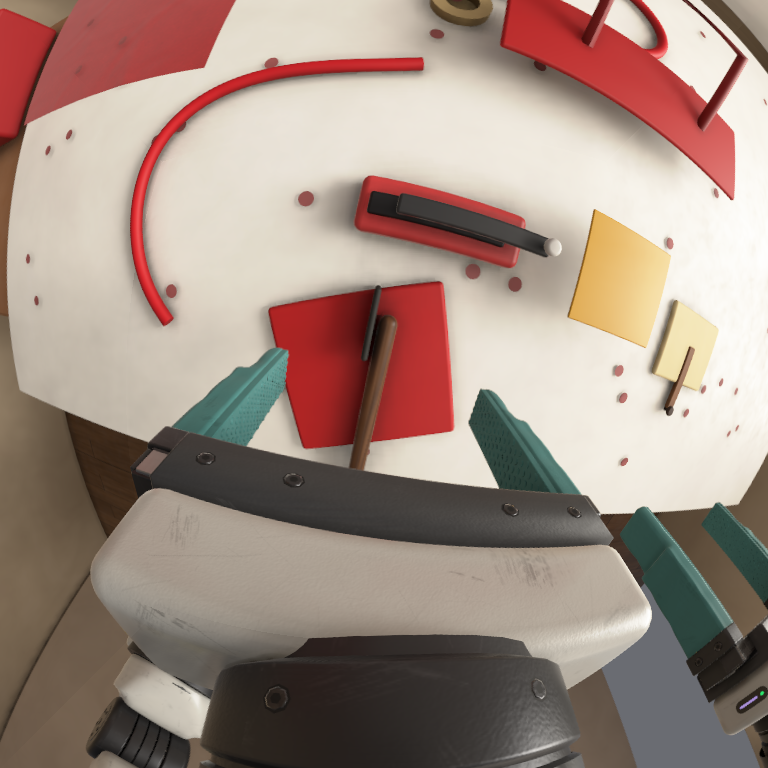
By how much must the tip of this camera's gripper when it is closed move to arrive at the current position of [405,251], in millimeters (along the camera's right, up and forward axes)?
(22, 132, 118)

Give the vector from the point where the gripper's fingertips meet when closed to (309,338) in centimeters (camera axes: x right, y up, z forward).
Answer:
(-7.5, 4.9, 14.0)

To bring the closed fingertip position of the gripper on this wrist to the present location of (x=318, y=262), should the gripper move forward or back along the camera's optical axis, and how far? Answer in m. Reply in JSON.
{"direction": "forward", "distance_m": 0.121}

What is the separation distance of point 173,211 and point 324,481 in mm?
370

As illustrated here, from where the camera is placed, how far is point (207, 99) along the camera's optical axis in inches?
8.62

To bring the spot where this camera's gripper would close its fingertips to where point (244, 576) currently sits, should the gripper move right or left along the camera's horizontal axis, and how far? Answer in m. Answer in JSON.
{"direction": "left", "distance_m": 0.020}

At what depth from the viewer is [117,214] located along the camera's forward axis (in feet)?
0.88

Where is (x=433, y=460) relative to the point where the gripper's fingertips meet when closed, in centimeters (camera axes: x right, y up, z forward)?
(6.2, -9.2, 20.8)

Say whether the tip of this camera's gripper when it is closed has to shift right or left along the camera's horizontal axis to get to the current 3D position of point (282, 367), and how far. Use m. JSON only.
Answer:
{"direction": "left", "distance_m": 0.053}

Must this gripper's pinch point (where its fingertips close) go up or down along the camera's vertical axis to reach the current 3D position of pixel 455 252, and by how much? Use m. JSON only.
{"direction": "up", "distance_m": 0.125}

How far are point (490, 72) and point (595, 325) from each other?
0.29m

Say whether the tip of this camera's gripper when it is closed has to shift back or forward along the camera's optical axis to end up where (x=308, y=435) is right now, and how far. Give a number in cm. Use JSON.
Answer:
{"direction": "forward", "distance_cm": 18.2}

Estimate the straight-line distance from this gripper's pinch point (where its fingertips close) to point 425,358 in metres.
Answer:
0.16

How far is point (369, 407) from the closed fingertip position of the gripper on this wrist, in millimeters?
147

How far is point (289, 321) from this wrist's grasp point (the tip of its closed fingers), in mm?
176

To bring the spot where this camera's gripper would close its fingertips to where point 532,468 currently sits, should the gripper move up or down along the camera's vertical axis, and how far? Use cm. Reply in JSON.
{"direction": "down", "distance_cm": 3.0}

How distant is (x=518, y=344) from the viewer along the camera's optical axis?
0.34 m

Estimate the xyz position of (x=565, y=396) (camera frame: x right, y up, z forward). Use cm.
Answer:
(22.5, -1.5, 36.5)

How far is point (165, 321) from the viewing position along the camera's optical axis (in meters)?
0.31

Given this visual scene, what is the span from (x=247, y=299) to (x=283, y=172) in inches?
5.43
